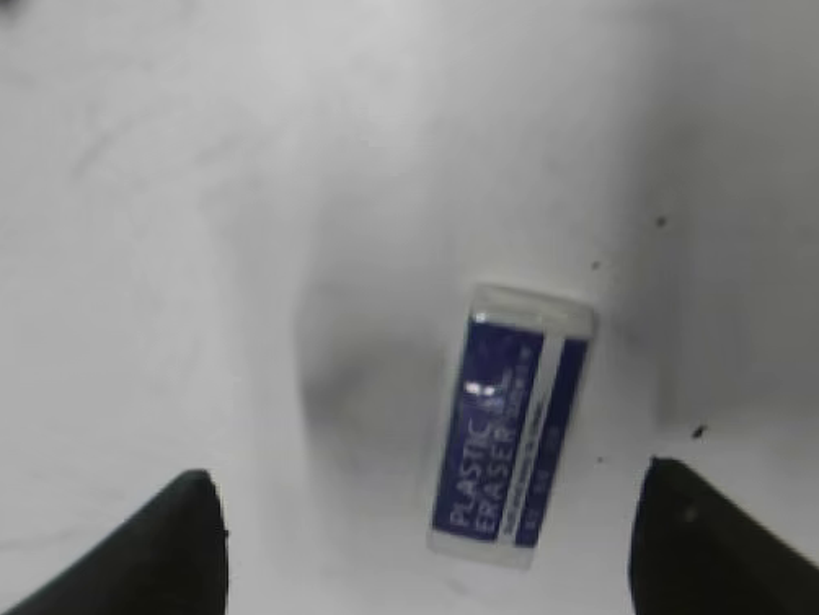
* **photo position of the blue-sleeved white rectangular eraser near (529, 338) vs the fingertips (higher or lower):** higher
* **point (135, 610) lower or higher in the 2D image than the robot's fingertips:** lower
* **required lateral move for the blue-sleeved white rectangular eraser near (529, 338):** right
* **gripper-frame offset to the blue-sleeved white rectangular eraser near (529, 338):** 1.6 cm to the right, 2.5 cm up and 1.5 cm forward
